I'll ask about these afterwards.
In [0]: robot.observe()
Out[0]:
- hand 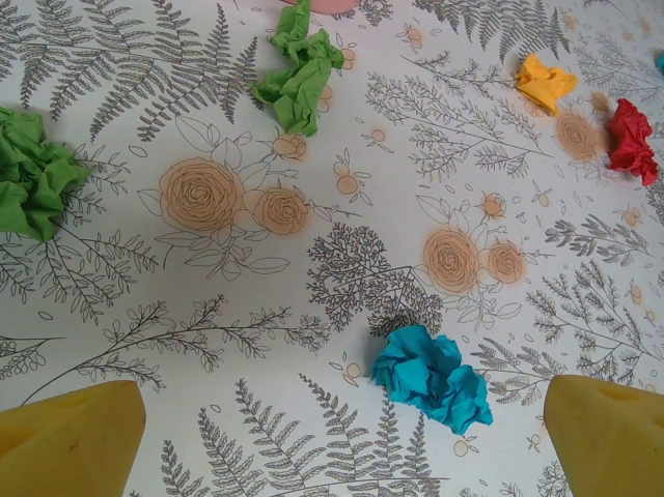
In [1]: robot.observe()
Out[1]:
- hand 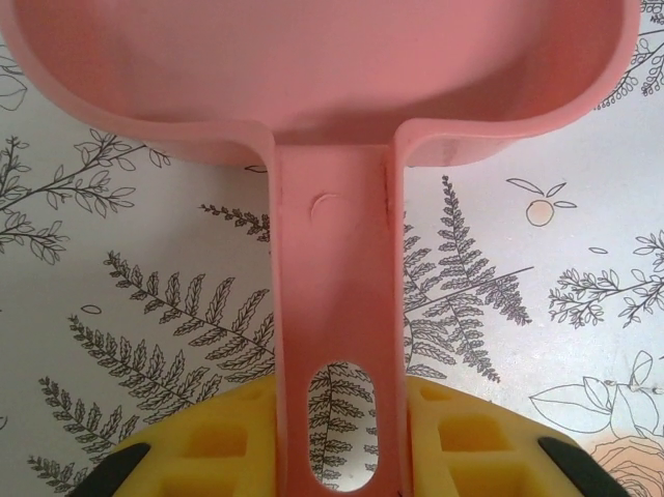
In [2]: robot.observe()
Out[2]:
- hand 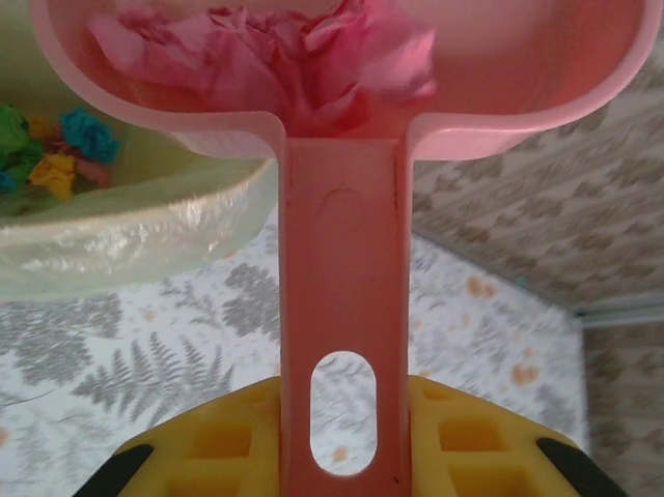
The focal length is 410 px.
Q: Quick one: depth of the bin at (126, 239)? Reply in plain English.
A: The bin at (126, 239) lies at roughly 17 cm from the camera.
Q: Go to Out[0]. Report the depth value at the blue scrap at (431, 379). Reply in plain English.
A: From the lens, the blue scrap at (431, 379) is about 20 cm away.
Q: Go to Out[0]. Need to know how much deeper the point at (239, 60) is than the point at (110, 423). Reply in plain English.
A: The additional distance from the camera to the point at (239, 60), beyond the point at (110, 423), is 15 cm.
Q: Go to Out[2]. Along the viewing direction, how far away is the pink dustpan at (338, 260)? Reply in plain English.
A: The pink dustpan at (338, 260) sits 8 cm from the camera.
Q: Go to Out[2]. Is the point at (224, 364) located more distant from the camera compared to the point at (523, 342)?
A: No
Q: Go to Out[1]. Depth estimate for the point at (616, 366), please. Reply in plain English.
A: The distance from the camera to the point at (616, 366) is 12 cm.
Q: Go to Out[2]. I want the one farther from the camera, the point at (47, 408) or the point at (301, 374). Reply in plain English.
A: Of the two, the point at (47, 408) and the point at (301, 374), the farther is the point at (47, 408).
